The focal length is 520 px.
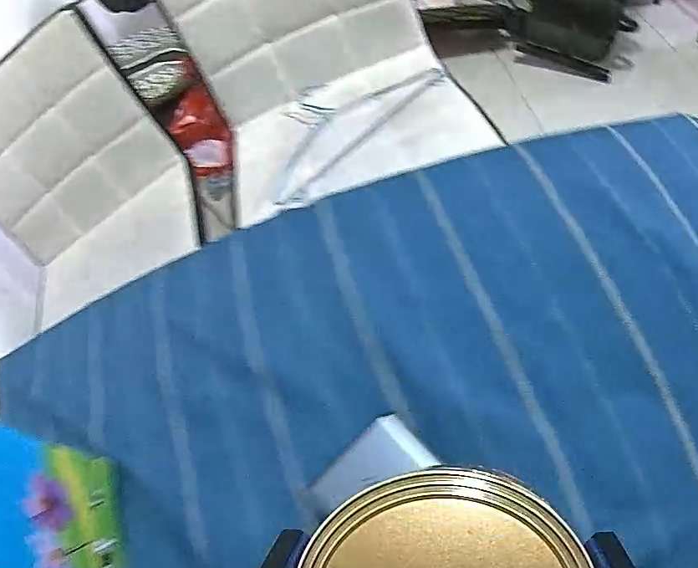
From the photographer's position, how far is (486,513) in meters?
0.084

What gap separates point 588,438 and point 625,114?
1338 millimetres

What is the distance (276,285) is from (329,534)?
0.244 meters

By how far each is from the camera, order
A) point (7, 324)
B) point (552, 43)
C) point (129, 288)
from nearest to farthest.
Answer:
point (129, 288) → point (7, 324) → point (552, 43)

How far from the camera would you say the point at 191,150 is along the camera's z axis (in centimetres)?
145.6

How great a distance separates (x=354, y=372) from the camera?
278 millimetres

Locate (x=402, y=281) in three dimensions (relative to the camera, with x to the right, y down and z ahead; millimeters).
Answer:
(31, -1, 297)

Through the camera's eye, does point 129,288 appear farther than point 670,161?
Yes

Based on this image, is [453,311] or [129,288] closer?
[453,311]

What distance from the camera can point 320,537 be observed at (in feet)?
0.294

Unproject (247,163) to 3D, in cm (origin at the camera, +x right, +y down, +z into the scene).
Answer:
(-18.4, -21.8, 88.9)

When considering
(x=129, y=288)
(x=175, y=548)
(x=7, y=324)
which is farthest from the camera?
(x=7, y=324)

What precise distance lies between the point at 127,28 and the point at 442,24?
1.087m

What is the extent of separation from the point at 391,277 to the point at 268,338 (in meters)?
0.082

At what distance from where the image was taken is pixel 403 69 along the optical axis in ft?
2.943

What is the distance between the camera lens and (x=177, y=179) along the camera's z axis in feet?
3.119

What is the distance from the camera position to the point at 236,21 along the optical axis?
81.5 cm

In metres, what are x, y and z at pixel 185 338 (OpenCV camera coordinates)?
(-0.110, 0.032, 0.331)

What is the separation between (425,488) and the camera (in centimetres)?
8.8

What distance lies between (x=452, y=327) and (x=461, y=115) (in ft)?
1.981

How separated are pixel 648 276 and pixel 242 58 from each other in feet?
2.709

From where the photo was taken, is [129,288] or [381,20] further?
[381,20]

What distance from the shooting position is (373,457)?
0.225 metres
